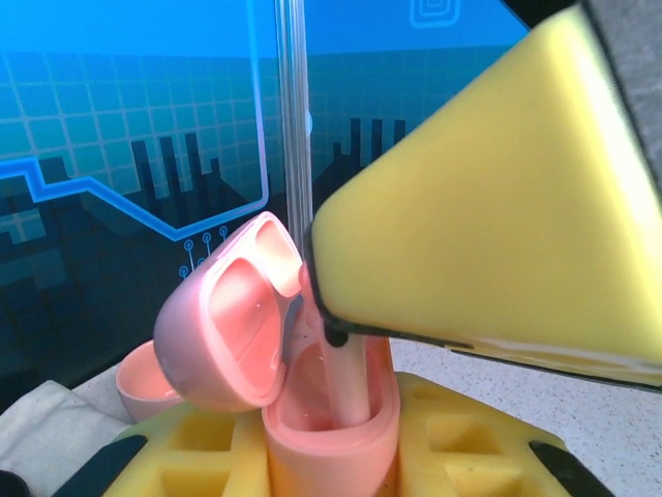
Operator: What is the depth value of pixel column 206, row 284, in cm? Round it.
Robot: It's roughly 6 centimetres from the lens.
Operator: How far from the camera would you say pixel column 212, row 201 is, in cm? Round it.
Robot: I'd estimate 67 centimetres.
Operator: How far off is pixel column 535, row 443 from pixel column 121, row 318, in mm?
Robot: Roughly 615 millimetres.
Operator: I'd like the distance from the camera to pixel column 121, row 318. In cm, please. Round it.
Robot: It's about 57 centimetres away.
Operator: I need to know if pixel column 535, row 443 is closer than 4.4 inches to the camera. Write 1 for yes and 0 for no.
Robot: 1
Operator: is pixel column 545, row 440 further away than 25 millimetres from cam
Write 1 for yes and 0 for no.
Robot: 1
